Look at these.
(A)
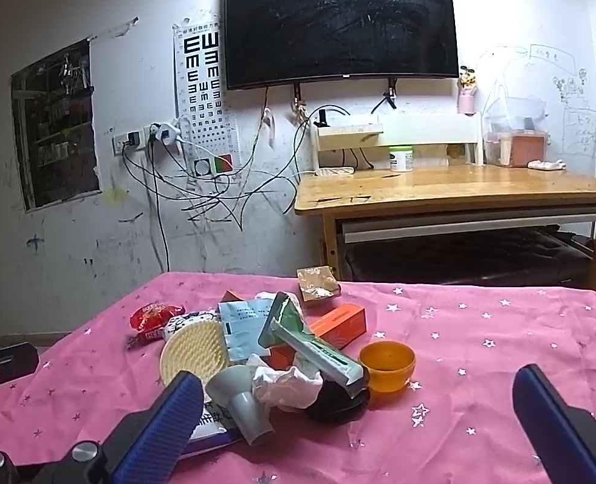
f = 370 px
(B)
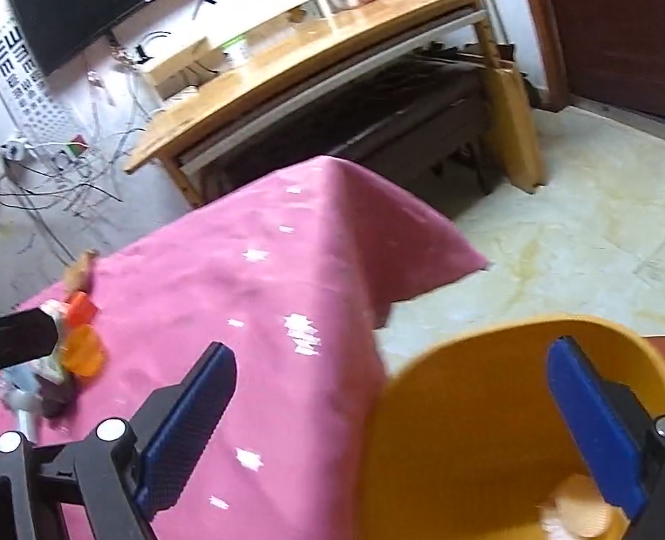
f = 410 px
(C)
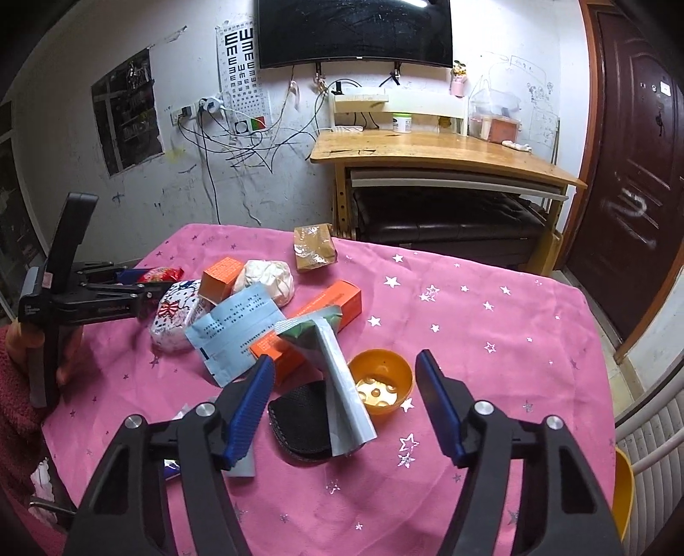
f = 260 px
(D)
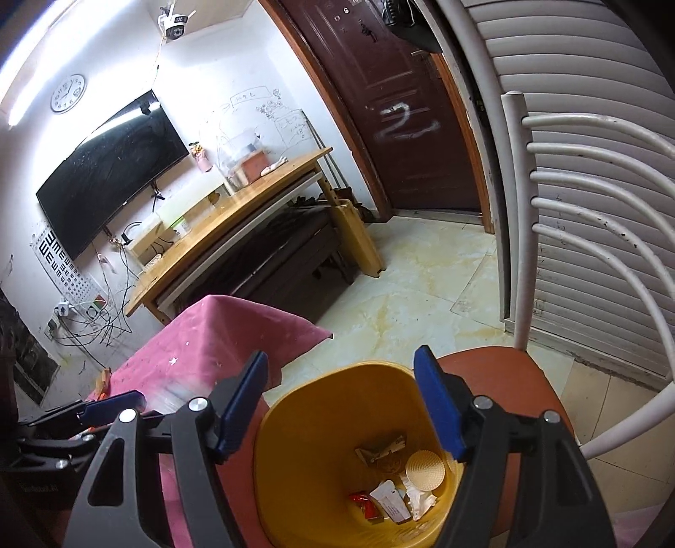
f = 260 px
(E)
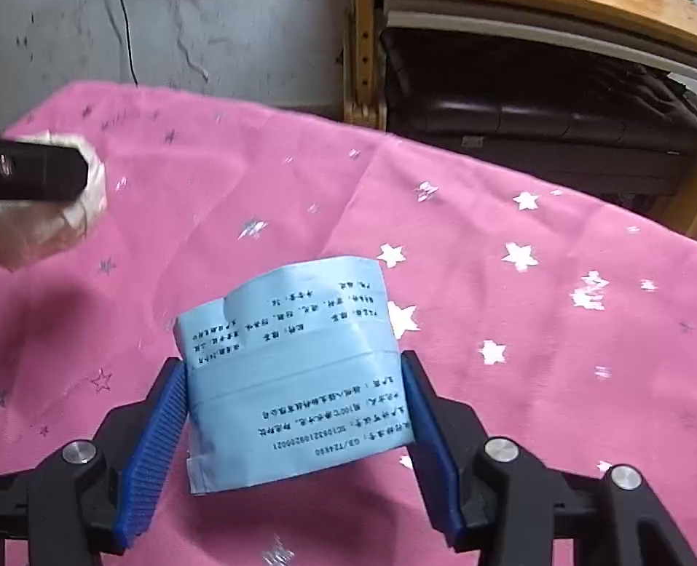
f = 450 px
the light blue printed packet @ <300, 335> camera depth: 0.3 feet.
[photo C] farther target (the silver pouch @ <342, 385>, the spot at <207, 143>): The spot at <207, 143>.
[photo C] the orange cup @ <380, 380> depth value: 0.5 feet.
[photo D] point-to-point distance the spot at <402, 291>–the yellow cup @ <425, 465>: 3.3 feet.
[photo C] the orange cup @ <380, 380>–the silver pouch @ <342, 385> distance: 0.2 feet.
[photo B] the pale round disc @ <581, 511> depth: 0.9 feet.
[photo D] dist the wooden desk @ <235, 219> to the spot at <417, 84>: 3.8 feet.
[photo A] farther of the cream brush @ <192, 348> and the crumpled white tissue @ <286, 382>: The cream brush.
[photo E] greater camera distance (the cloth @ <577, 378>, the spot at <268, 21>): The spot at <268, 21>.
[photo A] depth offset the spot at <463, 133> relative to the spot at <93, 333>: 3.5 feet.
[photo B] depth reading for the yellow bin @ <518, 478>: 1.2 feet.
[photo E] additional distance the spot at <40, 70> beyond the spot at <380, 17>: 1.8 feet.
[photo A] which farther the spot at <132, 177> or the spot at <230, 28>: The spot at <132, 177>.
